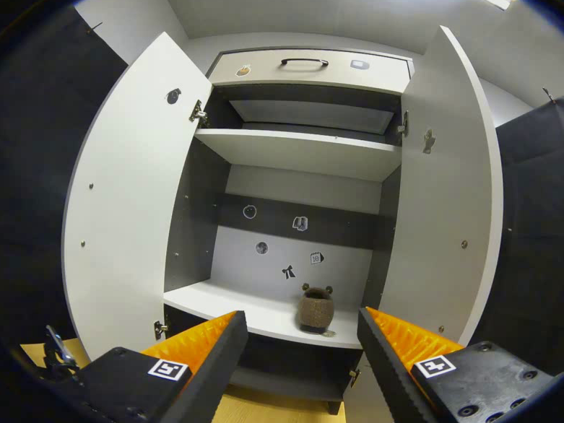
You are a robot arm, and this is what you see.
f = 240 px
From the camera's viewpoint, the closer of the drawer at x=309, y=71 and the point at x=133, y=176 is the point at x=133, y=176.
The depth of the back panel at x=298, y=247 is 708 mm.
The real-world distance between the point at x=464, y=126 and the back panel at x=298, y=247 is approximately 601 mm.
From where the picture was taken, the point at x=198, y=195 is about 605 mm away.
